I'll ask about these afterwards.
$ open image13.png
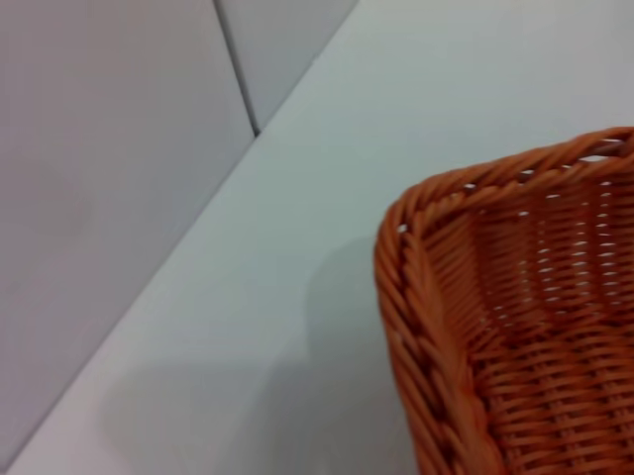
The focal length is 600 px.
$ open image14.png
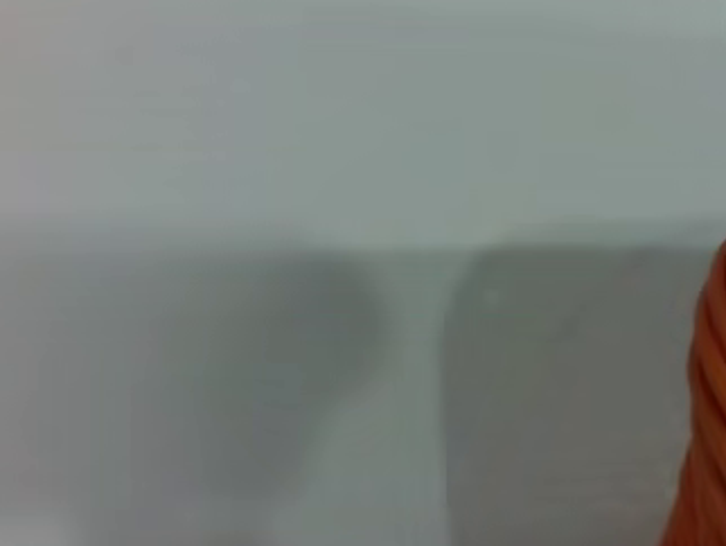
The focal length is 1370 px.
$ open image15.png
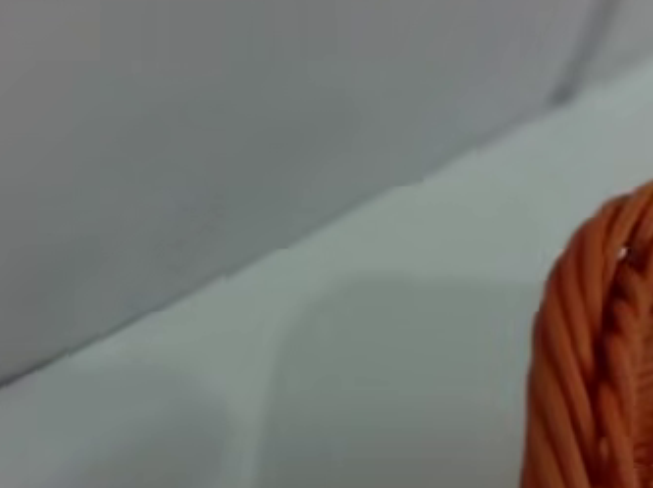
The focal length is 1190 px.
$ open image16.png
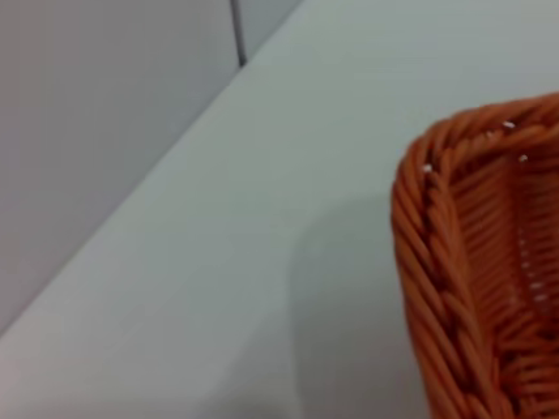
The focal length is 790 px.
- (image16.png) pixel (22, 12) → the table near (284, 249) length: 14.2 cm
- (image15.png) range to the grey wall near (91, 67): 21.8 cm
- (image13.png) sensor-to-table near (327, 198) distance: 36.7 cm
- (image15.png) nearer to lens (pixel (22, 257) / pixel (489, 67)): pixel (22, 257)
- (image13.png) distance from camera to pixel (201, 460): 29.3 cm
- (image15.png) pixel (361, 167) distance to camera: 32.3 cm
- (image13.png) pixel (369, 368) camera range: 31.0 cm
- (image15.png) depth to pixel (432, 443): 31.2 cm
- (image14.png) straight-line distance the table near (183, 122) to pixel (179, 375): 5.9 cm
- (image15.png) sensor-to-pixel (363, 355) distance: 32.1 cm
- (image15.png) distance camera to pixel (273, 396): 31.2 cm
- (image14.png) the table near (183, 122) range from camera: 30.3 cm
